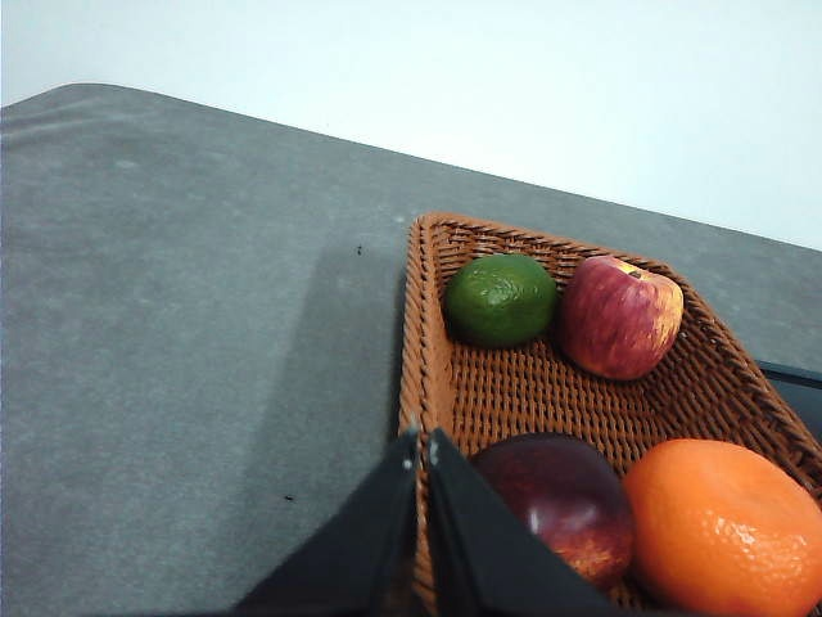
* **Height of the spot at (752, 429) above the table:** 4.8 cm
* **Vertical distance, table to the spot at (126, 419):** 0.0 cm
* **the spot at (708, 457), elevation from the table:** 6.9 cm
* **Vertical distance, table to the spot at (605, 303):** 6.6 cm
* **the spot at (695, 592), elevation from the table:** 4.5 cm
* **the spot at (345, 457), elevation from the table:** 0.0 cm
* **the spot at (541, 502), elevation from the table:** 6.7 cm
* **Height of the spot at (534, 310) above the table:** 4.8 cm
